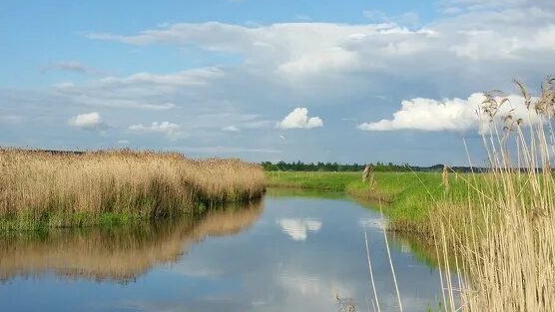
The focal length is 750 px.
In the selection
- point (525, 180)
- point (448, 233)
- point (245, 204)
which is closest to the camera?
point (525, 180)

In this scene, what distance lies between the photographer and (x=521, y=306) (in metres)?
2.95

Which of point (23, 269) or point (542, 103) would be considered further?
point (23, 269)

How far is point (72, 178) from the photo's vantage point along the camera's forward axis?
15.5 meters

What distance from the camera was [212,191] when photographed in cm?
2377

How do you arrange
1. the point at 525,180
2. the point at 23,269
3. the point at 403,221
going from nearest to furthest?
the point at 525,180, the point at 23,269, the point at 403,221

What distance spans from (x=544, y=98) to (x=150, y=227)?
1252 centimetres

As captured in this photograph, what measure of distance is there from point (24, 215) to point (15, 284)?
536cm

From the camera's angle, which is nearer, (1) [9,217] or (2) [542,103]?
(2) [542,103]

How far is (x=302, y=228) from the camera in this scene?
1713 cm

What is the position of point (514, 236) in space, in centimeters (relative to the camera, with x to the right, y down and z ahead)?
(106, 36, 352)

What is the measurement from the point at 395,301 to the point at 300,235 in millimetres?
7491

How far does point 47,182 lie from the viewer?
14815mm

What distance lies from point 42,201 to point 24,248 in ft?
9.41

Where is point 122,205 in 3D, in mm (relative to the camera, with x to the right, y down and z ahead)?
(-3493, 1122, 16619)

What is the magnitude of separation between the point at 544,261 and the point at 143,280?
7.02 metres

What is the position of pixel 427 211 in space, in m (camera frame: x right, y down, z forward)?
(2.99, 1.13, 15.53)

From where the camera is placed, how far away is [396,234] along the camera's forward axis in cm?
1540

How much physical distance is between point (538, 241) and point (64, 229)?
11.7 metres

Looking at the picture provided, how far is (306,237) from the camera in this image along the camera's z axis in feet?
50.0

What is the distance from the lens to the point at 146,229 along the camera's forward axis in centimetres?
1517

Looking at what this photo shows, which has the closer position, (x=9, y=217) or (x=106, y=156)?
(x=9, y=217)

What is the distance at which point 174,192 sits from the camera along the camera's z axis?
19.1 m
